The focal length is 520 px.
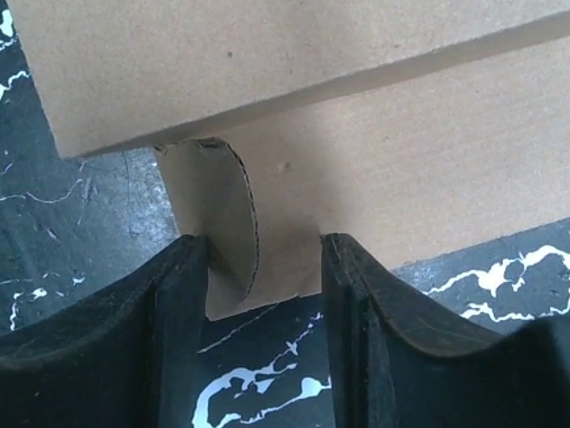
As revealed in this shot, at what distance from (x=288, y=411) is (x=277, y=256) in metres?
0.058

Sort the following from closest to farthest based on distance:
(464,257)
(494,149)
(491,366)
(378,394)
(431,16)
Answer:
(491,366), (378,394), (431,16), (494,149), (464,257)

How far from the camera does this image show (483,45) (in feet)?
0.351

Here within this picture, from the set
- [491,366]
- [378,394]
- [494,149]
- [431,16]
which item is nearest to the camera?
[491,366]

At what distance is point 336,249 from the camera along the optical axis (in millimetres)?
126

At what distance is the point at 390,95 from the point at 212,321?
90mm

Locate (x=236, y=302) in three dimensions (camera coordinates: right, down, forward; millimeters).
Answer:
(-15, 27, 161)

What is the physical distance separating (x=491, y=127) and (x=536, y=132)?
1.3 cm

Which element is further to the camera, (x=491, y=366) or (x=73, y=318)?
(x=73, y=318)

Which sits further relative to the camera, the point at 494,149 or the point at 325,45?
the point at 494,149

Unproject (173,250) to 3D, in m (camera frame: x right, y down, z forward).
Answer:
(-0.026, 0.009, 0.122)

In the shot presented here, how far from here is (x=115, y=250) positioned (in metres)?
0.166

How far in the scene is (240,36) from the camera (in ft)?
0.309

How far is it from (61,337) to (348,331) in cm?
5.0

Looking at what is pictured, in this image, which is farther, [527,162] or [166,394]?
[527,162]

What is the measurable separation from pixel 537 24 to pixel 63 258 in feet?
0.483

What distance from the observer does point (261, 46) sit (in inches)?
3.72

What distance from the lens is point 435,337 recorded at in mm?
72

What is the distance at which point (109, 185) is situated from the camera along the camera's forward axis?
6.38 inches

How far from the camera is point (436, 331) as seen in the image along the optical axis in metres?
0.077

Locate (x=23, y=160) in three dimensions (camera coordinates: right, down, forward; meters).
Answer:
(-0.082, -0.017, 0.161)

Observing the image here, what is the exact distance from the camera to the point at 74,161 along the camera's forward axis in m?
0.162
